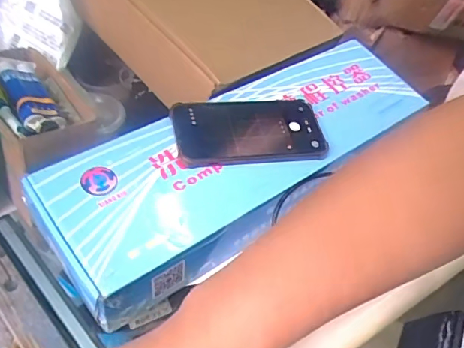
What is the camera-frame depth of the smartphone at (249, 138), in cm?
50.1
